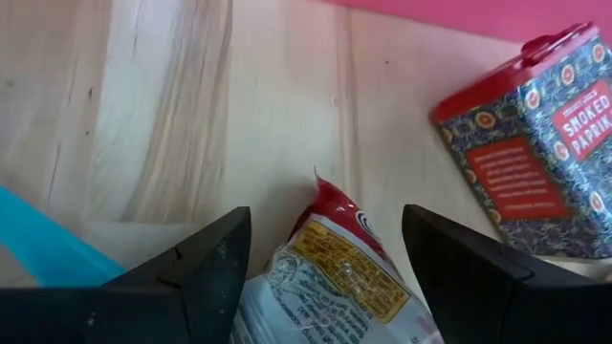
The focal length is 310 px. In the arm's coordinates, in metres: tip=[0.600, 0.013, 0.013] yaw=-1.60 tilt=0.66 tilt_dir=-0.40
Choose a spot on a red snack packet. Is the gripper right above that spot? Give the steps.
Red snack packet: at (329, 272)
Where the gripper would land: (335, 223)
Error right in the image ≈ -0.010 m
Error up in the image ≈ -0.014 m
Image right, in the arm's axes = (cos(yaw), sin(yaw)) = (cos(-1.60), sin(-1.60)) = (-0.029, -1.000)
Image up, in the arm's axes = (-sin(yaw), cos(yaw)) = (1.000, -0.029)
Move = error right × image right + error up × image up = -0.010 × (-0.029, -1.000) + (-0.014) × (1.000, -0.029) = (-0.014, 0.010) m
New position = tip + move = (0.600, 0.013) + (-0.014, 0.010) = (0.586, 0.023) m
Length of the move = √((-0.014)² + 0.010²) = 0.017 m
Lined up (within 0.02 m)? 0.017 < 0.02, so yes
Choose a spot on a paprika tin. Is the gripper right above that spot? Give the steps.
Paprika tin: at (535, 143)
Where the gripper would land: (335, 223)
Error right in the image ≈ 0.071 m
Error up in the image ≈ 0.029 m
Image right, in the arm's axes = (cos(yaw), sin(yaw)) = (cos(-1.60), sin(-1.60)) = (-0.029, -1.000)
Image up, in the arm's axes = (-sin(yaw), cos(yaw)) = (1.000, -0.029)
Move = error right × image right + error up × image up = 0.071 × (-0.029, -1.000) + 0.029 × (1.000, -0.029) = (0.027, -0.072) m
New position = tip + move = (0.600, 0.013) + (0.027, -0.072) = (0.627, -0.059) m
Length of the move = √(0.027² + (-0.072)²) = 0.077 m
Lined up (within 0.02 m)? 0.077 ≥ 0.02, so no
